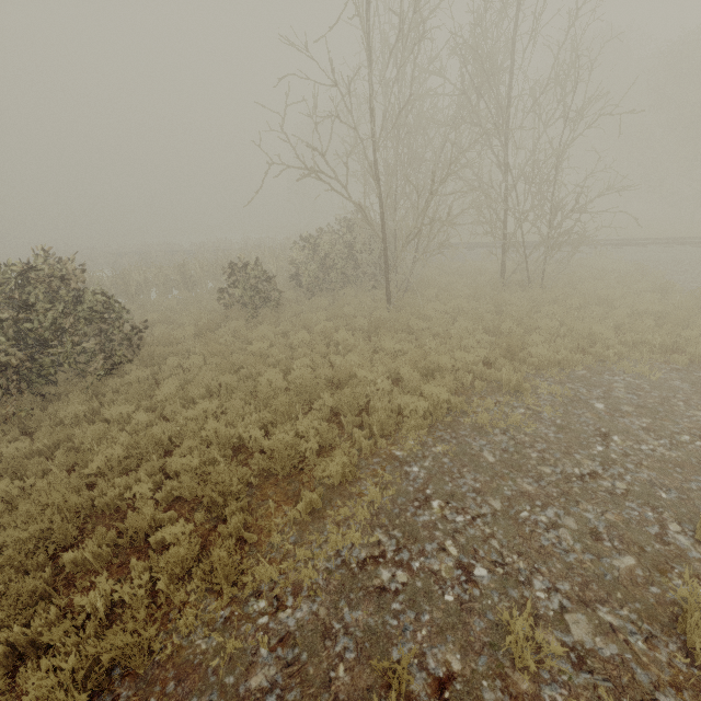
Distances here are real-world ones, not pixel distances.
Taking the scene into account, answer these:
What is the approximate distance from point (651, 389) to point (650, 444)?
2.08m

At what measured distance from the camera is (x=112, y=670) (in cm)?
351

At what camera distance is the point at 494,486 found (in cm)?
526

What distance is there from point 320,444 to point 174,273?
1656 centimetres

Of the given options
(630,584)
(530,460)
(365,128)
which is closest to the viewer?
(630,584)

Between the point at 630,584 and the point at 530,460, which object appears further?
the point at 530,460

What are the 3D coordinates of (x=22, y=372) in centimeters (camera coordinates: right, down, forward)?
(-779, 53, 832)

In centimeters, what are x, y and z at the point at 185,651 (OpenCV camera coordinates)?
(-170, 310, 362)

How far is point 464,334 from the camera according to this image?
378 inches

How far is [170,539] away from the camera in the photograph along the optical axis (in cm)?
455

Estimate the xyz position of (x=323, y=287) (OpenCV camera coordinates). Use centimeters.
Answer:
(-124, -291, 1619)

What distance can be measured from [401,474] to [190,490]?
3339 mm

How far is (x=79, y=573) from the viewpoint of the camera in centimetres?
446

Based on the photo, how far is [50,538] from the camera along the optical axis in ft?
15.8

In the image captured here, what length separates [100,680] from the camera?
3.32 m

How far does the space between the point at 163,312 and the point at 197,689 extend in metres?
13.9

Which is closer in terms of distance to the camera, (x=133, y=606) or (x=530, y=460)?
(x=133, y=606)

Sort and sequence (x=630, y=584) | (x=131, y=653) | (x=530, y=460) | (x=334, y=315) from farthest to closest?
(x=334, y=315), (x=530, y=460), (x=630, y=584), (x=131, y=653)

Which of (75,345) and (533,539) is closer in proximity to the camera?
(533,539)

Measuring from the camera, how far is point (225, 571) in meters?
4.14
